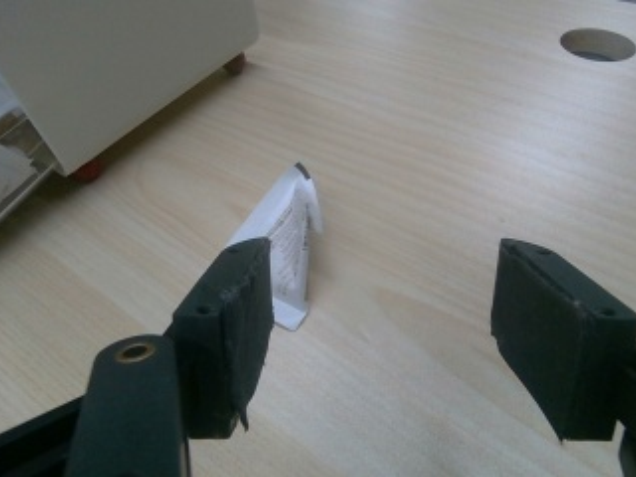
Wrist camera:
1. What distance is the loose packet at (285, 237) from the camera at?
7 in
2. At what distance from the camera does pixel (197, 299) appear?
3 in
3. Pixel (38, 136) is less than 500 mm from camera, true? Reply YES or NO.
YES
